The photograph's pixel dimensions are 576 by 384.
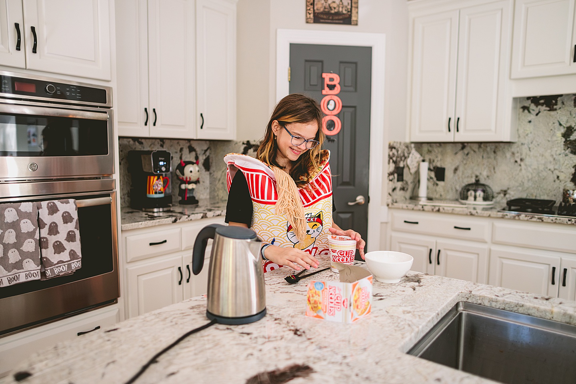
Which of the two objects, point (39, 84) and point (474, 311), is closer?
point (474, 311)

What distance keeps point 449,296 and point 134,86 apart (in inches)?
92.3

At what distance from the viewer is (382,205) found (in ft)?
10.8

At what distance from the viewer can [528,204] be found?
2.77 meters

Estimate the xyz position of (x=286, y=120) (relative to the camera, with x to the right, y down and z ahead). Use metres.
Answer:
(-0.01, -0.29, 1.56)

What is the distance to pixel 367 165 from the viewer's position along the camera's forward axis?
10.7 ft

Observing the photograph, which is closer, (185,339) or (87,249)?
(185,339)

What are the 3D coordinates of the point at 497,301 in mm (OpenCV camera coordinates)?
(631, 330, 1149)

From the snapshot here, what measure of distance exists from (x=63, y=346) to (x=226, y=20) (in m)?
2.80

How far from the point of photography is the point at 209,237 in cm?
99

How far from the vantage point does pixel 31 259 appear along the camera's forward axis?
1758 millimetres

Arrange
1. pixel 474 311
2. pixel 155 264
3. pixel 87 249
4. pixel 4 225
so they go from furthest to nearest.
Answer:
pixel 155 264
pixel 87 249
pixel 4 225
pixel 474 311

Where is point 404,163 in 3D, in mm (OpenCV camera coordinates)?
(1055, -260, 3459)

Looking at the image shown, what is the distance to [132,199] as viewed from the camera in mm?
2869

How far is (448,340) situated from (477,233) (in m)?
1.98

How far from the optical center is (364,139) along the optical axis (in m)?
3.23

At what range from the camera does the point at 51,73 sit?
1.91m

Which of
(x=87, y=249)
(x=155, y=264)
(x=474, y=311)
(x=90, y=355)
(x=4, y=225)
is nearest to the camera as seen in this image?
(x=90, y=355)

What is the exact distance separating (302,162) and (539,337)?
105 cm

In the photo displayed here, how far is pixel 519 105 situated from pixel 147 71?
2.91 metres

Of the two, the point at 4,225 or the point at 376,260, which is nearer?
the point at 376,260

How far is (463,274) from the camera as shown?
2922mm

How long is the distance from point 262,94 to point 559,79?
2200 millimetres
